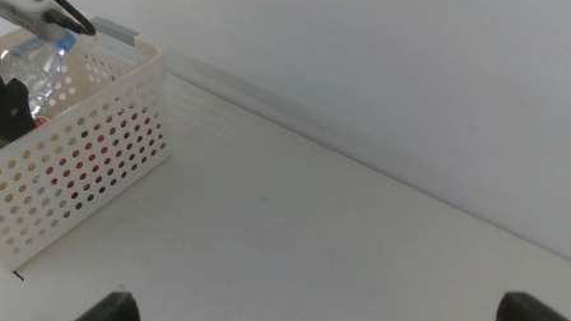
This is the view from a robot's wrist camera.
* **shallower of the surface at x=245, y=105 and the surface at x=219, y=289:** The surface at x=219, y=289.
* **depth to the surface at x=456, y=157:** 24.2 inches.
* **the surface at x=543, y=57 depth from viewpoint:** 19.6 inches.
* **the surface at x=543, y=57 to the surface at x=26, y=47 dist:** 18.6 inches.
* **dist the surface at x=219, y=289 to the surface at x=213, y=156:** 8.1 inches.
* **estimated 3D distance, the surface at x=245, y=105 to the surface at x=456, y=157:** 11.9 inches.
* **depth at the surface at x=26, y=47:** 22.0 inches.
